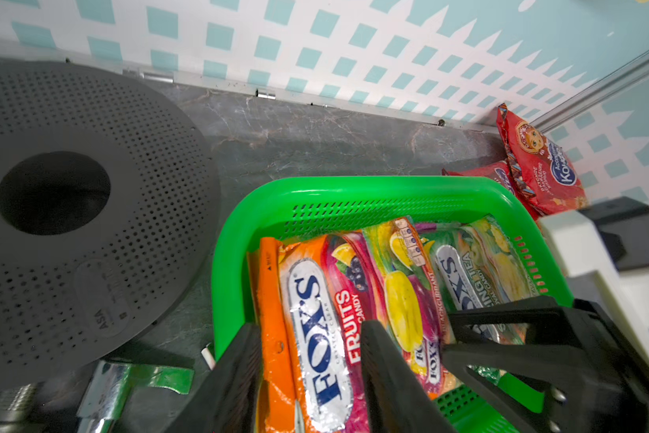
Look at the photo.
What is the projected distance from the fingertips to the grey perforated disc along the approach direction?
Around 130 mm to go.
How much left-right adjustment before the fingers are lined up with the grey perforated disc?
190 mm left, roughly.
